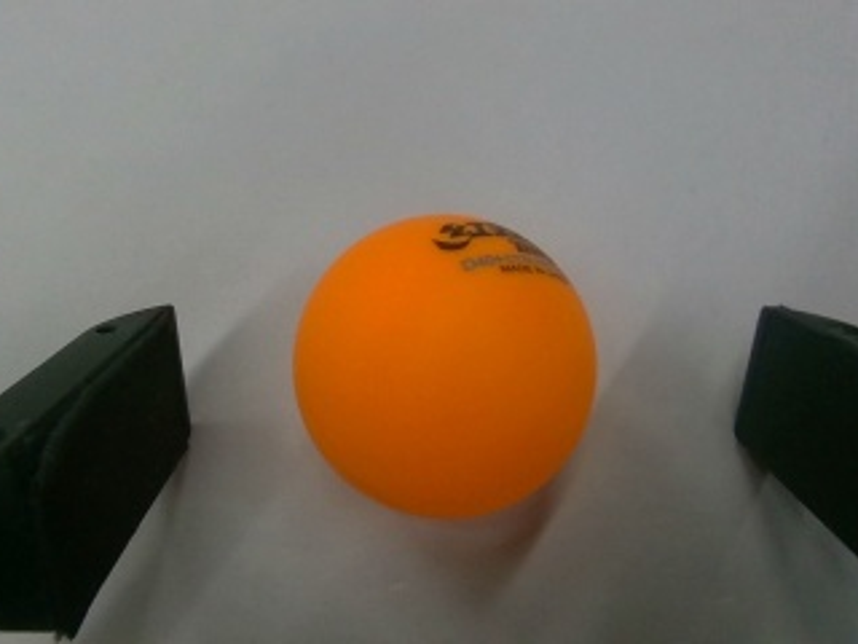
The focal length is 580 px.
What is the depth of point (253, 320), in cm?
10.4
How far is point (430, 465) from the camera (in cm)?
6.9
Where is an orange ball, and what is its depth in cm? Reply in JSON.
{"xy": [446, 366], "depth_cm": 6.5}
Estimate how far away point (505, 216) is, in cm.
11.3
